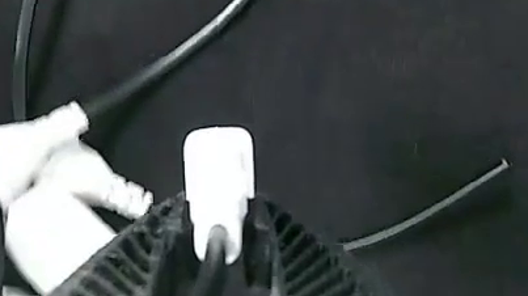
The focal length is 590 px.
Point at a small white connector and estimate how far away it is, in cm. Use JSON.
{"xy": [219, 170], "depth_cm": 13.0}
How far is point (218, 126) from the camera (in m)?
0.21
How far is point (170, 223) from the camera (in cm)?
12.2
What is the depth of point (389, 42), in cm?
21.4
